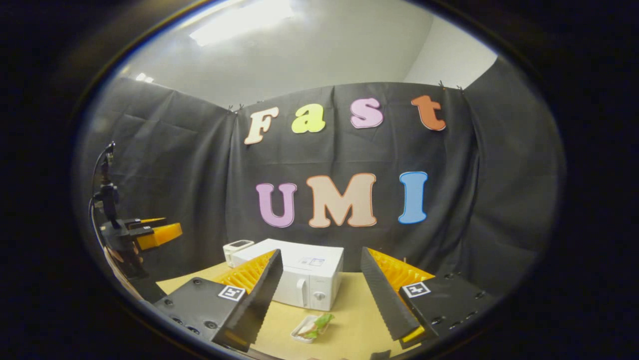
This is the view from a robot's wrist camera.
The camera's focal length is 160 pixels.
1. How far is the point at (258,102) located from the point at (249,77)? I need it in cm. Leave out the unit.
79.5
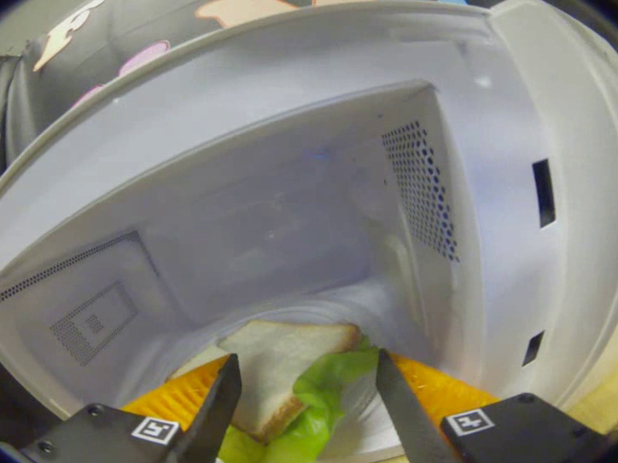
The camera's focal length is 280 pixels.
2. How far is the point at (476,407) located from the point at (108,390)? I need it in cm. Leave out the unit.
26.5
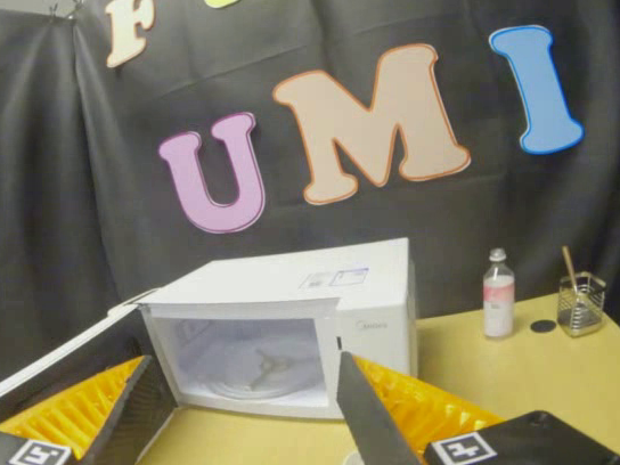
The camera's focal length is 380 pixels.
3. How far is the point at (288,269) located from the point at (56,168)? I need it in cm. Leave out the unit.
82.3
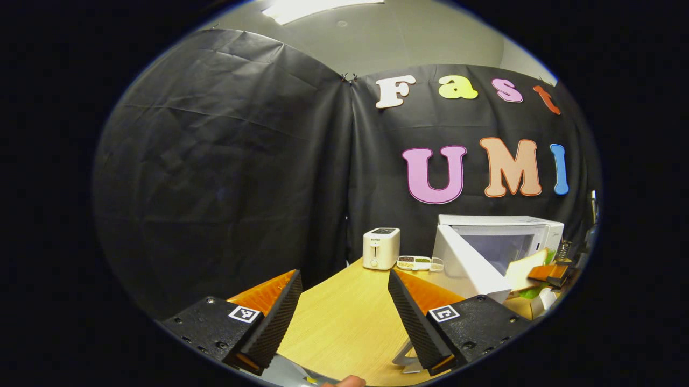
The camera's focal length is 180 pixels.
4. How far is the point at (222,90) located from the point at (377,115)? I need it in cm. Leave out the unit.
81.8
